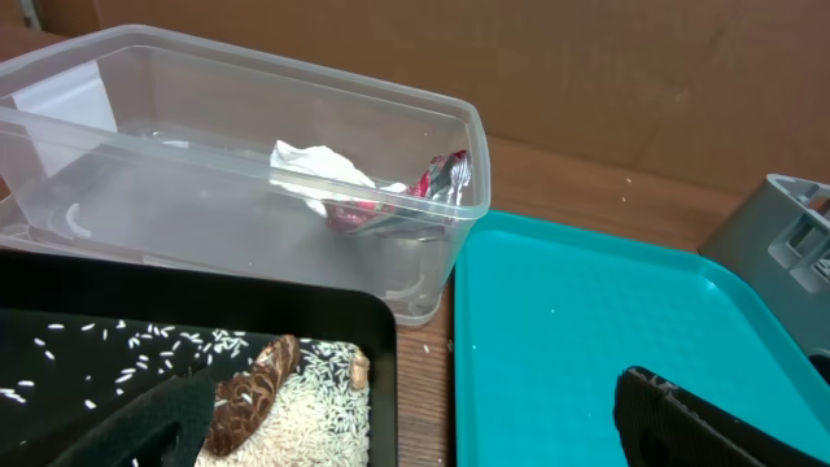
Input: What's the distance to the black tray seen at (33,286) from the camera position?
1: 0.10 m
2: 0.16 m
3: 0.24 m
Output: 3: 0.24 m
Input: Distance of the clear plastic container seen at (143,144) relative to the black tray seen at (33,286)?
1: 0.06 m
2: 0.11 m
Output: 2: 0.11 m
